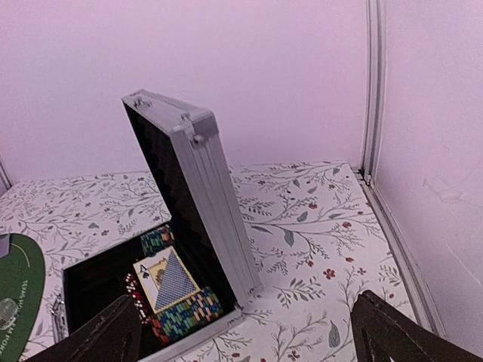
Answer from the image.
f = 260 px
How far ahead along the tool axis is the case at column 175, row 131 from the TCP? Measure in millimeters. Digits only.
81
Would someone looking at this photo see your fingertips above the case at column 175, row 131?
no
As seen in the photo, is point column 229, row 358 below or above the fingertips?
below
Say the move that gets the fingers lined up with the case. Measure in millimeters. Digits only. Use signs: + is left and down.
(40, -51)
